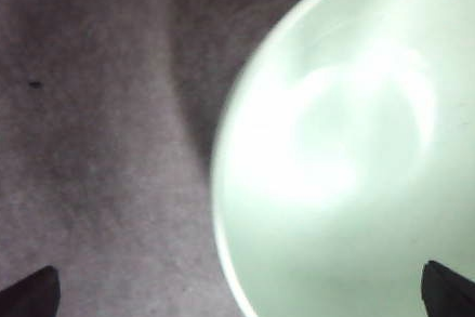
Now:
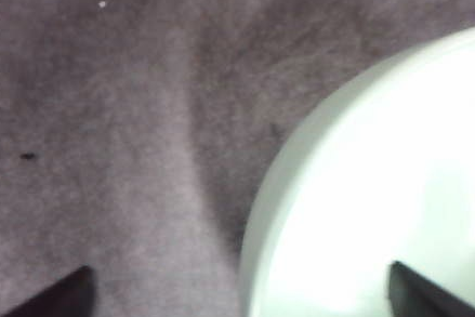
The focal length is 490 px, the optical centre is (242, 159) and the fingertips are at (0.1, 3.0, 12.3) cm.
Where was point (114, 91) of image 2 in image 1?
[105, 30]
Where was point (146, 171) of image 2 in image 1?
[135, 100]
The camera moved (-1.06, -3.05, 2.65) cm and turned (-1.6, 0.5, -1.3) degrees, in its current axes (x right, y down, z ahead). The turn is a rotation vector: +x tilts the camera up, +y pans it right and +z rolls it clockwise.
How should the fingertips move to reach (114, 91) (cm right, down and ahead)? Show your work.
In image 1: (105, 30)
Lens distortion: small
Corrected for the turn = (105, 30) rotated by (1.6, -0.5, 1.3) degrees = (102, 12)
Parallax in y = 12 - 91 = -79 px
Pixels from centre = 12 - 159 = -147 px
Depth = (focal length * move down - pixels from centre * move ahead) / parallax = (490 * (-3.05) - (-147) * 2.65) / (-79) = (-1494.5 - (-389.55)) / (-79) = -1104.95 / (-79) = 14.0 cm
Right of the camera = (x - centre x) * depth / focal length = (114 - 242) * 14.0 / 490 = -3.7 cm
Down from the camera = (y - centre y) * depth / focal length = (91 - 159) * 14.0 / 490 = -1.9 cm
From the fingertips = (right, down, depth) - fingertips = (-3.7, -1.9, 14.0) - (0.1, 3.0, 12.3) = (-3.8, -4.9, 1.7) cm
Between the fingers? no
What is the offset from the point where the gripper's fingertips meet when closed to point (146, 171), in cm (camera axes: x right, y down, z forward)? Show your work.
In image 1: (135, 100)
Lens distortion: small
Corrected for the turn = (135, 100) rotated by (1.6, -0.5, 1.3) degrees = (132, 83)
Parallax in y = 83 - 171 = -88 px
Pixels from centre = 83 - 159 = -76 px
Depth = (focal length * move down - pixels from centre * move ahead) / parallax = (490 * (-3.05) - (-76) * 2.65) / (-88) = (-1494.5 - (-201.4)) / (-88) = -1293.1 / (-88) = 14.7 cm
Right of the camera = (x - centre x) * depth / focal length = (146 - 242) * 14.7 / 490 = -2.9 cm
Down from the camera = (y - centre y) * depth / focal length = (171 - 159) * 14.7 / 490 = 0.4 cm
From the fingertips = (right, down, depth) - fingertips = (-2.9, 0.4, 14.7) - (0.1, 3.0, 12.3) = (-3.0, -2.6, 2.4) cm
Between the fingers? no
